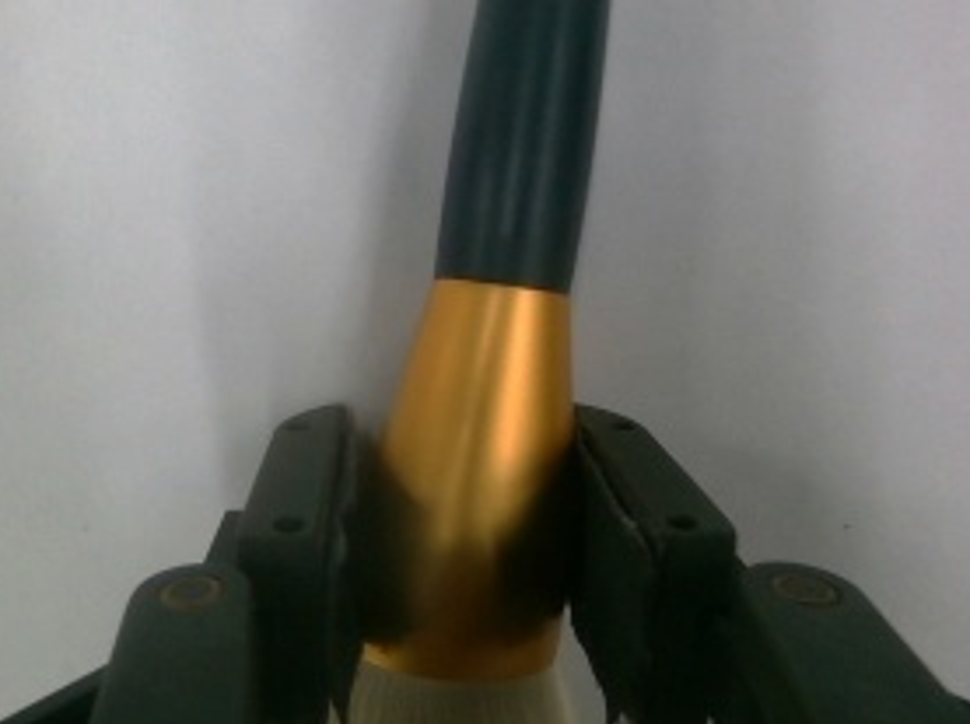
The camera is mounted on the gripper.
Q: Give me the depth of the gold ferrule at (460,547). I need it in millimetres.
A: Around 78 millimetres.
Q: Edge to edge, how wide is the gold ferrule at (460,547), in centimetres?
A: Around 2.1 centimetres.
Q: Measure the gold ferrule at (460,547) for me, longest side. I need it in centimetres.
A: Around 4.0 centimetres.
